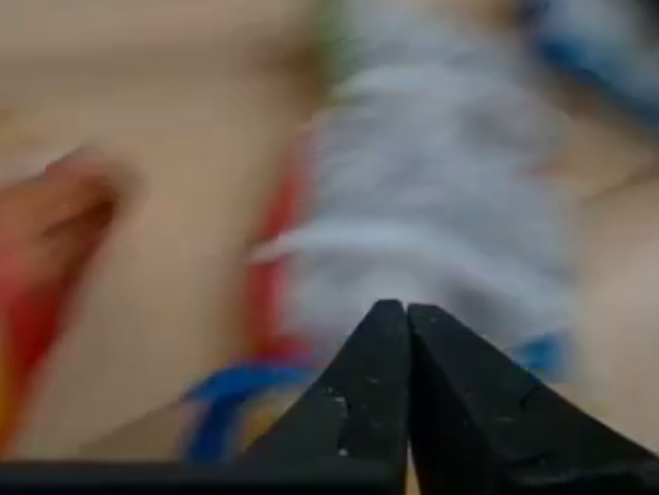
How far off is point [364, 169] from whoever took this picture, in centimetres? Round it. Close to 24 cm.
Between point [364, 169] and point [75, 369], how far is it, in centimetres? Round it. About 11 cm.
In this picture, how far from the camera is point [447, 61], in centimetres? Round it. About 28 cm from the camera.
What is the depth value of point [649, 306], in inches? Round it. The depth is 13 in.
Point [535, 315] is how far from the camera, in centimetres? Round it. About 24 cm from the camera.
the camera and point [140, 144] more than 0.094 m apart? Yes
